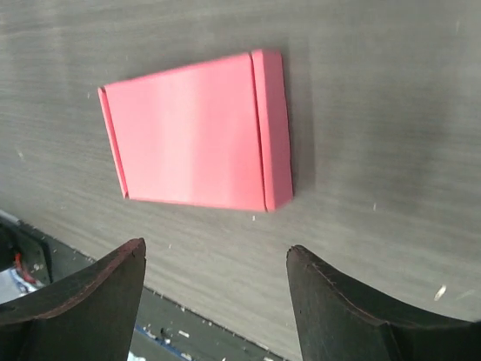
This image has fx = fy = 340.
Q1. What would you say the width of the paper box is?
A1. Roughly 8.1 centimetres.

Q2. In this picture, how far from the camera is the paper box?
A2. Close to 19.5 centimetres.

